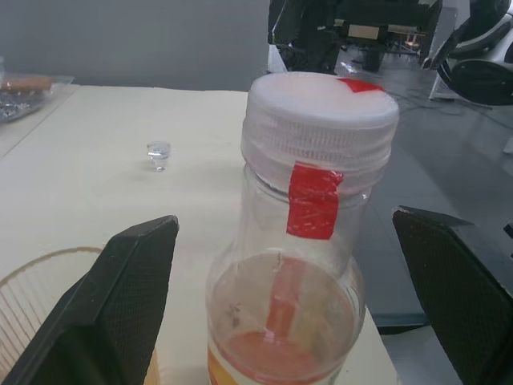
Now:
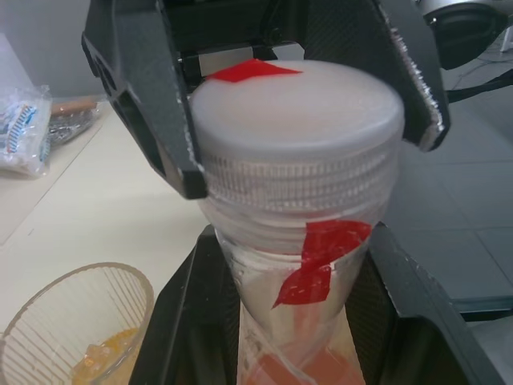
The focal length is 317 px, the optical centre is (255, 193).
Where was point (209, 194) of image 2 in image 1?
moved
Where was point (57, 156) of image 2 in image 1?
[1, 134]
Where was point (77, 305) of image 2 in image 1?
[53, 285]
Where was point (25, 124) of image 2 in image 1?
out of view
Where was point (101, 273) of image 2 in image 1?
[83, 254]
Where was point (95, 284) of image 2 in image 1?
[75, 265]
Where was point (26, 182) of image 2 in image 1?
out of view
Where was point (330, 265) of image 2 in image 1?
moved
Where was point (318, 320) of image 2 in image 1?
moved
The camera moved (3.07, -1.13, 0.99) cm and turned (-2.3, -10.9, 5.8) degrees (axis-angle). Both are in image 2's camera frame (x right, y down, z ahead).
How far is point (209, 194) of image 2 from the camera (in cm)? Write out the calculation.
Same point in image 1: it moved, so can't triangulate
Depth ~ 5.3 cm
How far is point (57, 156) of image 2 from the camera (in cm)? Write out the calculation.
Same point in image 1: (1, 134)
Lens distortion: too large to triangulate
Depth ~ 48.1 cm
